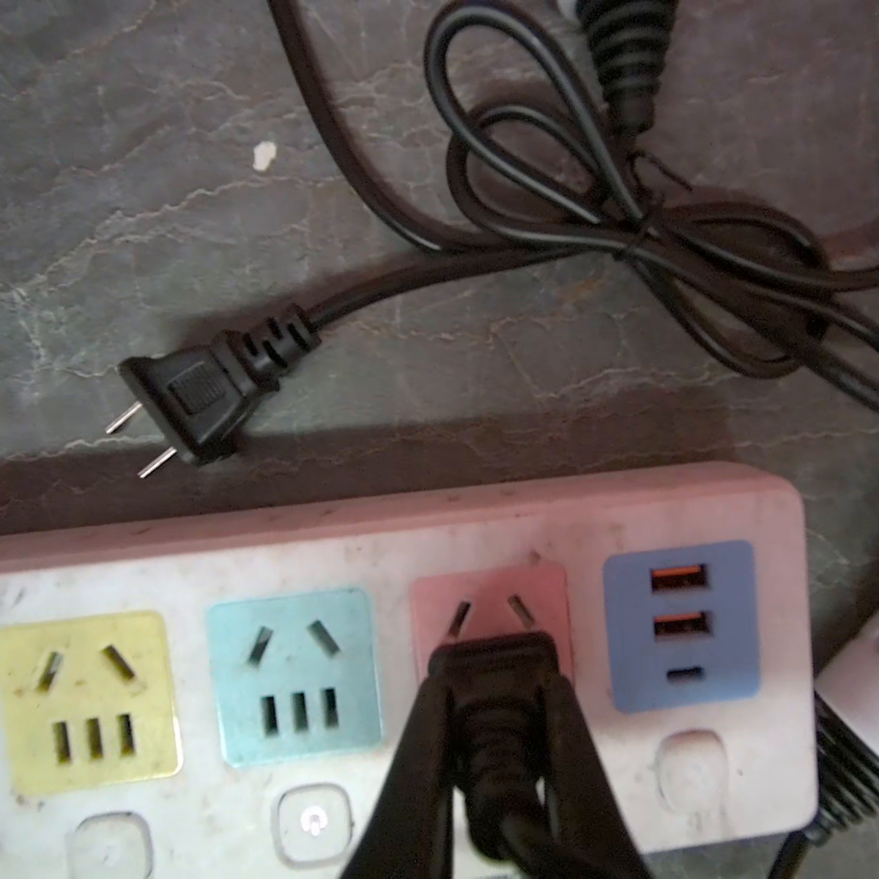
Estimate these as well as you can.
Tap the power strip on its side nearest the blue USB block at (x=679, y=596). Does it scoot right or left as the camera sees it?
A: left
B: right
A

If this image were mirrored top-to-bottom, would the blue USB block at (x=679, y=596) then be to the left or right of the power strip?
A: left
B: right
B

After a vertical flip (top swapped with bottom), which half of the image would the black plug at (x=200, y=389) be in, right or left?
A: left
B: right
A

